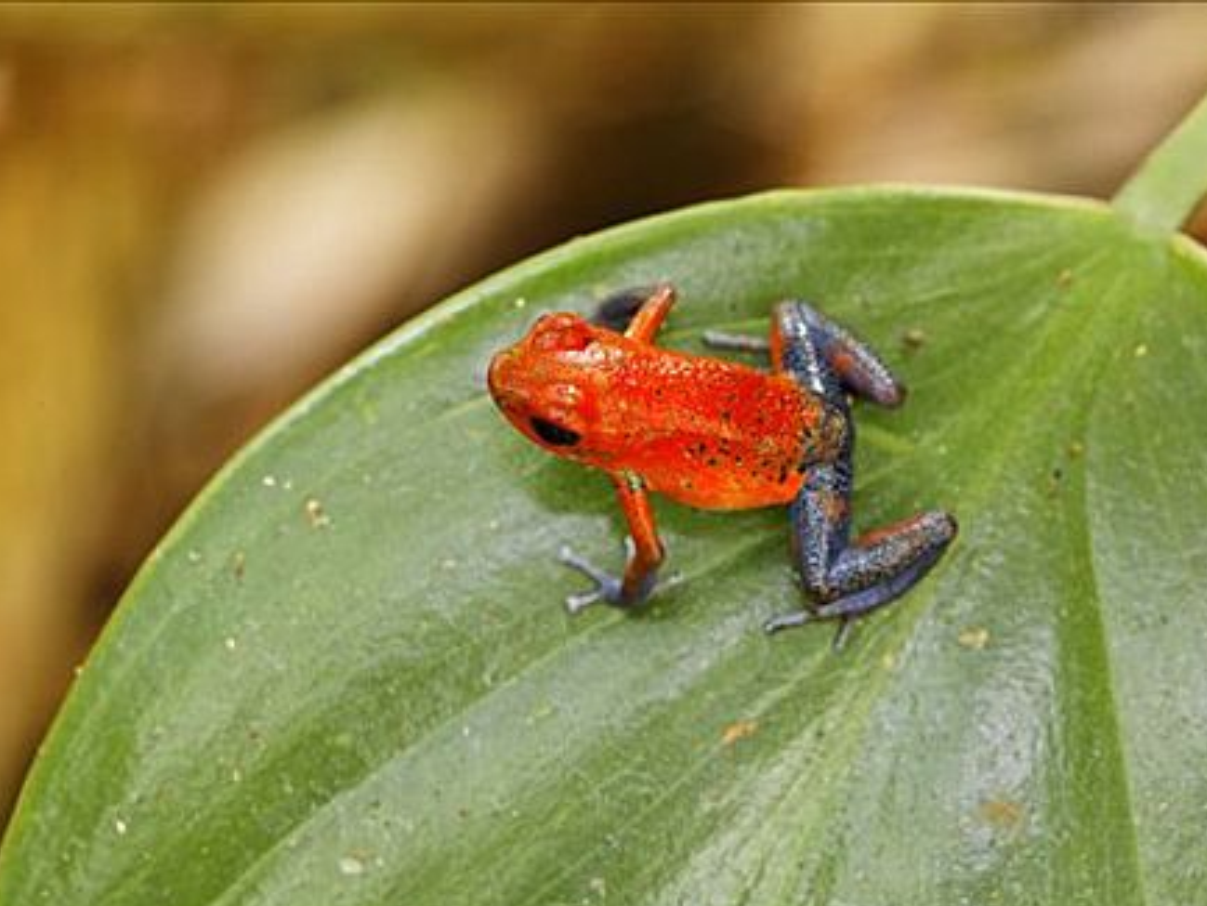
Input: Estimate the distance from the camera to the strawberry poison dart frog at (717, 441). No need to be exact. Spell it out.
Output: Seven inches
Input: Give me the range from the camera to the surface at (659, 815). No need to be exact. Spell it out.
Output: Seven inches
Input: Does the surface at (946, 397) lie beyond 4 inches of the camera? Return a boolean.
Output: True
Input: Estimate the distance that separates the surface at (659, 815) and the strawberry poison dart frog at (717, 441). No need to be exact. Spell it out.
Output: One inch
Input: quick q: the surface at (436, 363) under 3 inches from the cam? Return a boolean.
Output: False
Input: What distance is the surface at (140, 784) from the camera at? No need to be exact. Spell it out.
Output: Seven inches
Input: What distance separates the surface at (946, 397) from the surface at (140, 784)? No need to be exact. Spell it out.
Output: Two inches
